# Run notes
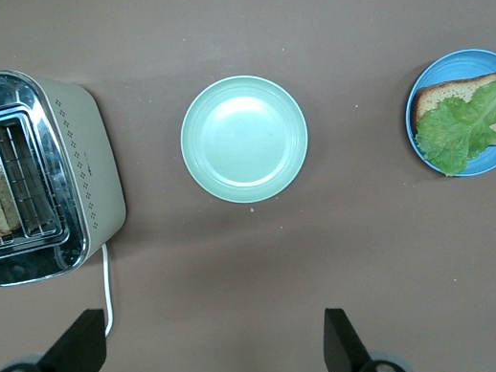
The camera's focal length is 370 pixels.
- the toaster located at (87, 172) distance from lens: 47cm
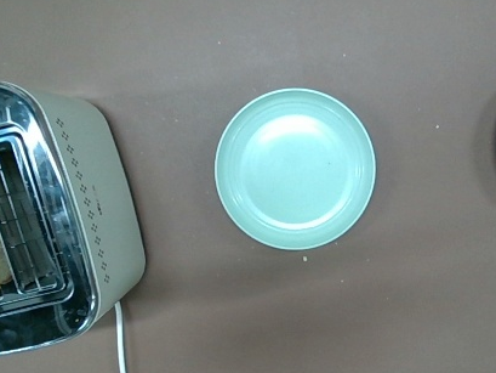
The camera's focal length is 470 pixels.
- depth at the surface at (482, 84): 58cm
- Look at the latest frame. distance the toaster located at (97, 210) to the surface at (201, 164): 16cm
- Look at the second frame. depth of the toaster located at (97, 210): 49cm
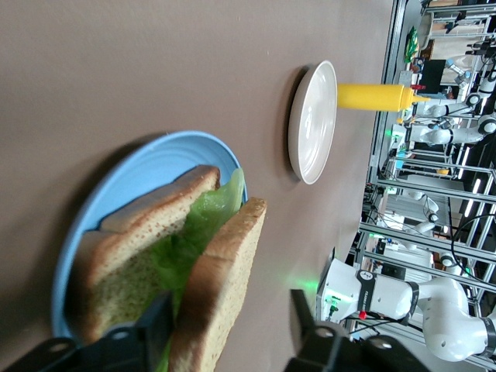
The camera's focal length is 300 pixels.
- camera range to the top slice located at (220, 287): 14cm
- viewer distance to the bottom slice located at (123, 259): 18cm
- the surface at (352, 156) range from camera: 103cm
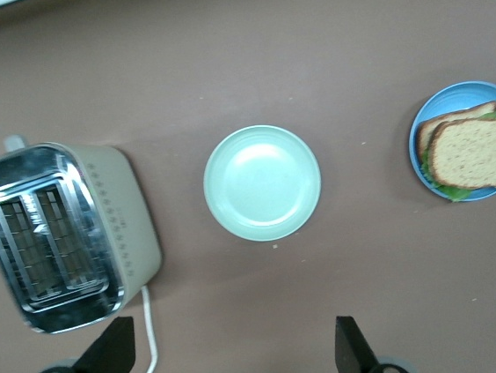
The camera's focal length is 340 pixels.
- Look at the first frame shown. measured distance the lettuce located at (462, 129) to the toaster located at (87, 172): 55cm
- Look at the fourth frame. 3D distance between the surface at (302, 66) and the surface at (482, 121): 30cm
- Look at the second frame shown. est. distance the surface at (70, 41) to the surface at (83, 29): 2cm
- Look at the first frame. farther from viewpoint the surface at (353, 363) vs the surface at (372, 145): the surface at (372, 145)
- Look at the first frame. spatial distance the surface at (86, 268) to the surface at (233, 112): 36cm
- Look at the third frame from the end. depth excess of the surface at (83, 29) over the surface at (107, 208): 9cm
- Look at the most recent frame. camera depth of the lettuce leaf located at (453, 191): 56cm
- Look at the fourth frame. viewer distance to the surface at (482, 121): 51cm
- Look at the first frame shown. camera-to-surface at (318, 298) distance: 66cm
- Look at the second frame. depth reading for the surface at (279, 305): 62cm
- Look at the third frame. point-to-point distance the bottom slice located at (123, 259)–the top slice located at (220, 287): 8cm
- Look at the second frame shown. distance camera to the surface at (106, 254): 49cm
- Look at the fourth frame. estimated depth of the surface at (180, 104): 60cm
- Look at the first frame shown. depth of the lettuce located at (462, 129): 57cm
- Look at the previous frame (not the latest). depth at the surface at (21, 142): 14cm
